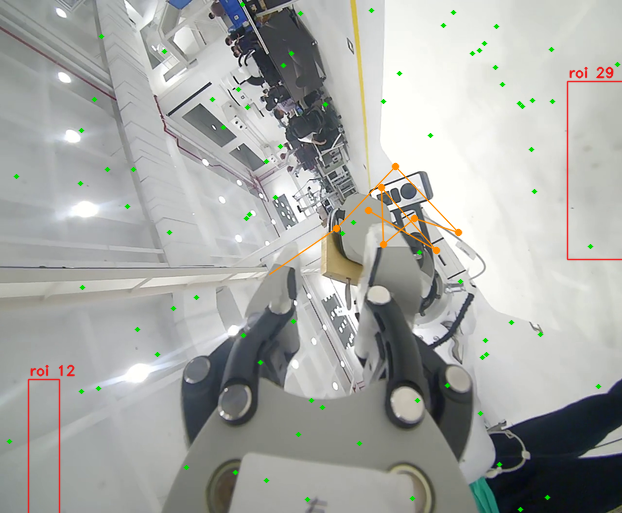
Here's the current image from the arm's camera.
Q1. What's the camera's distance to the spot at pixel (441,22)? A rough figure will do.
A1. 0.3m.

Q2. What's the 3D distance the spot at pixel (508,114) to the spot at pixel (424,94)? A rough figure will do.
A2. 0.2m.

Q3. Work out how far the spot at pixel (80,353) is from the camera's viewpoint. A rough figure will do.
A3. 2.1m.

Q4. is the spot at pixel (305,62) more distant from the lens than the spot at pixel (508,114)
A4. Yes.

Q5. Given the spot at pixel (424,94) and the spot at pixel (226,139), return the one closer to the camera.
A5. The spot at pixel (424,94).

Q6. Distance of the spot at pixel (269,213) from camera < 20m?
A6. Yes.

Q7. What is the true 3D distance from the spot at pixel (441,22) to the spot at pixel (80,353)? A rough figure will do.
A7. 3.4m.

